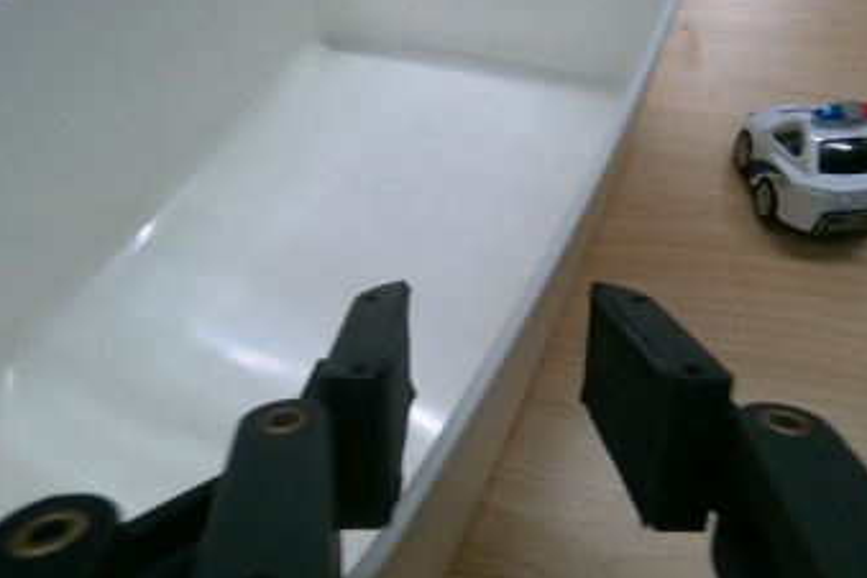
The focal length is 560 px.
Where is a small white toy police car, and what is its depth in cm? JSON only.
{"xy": [819, 162], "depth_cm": 18.5}
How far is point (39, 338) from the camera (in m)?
0.215
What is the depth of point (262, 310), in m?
0.213
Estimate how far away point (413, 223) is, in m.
0.231
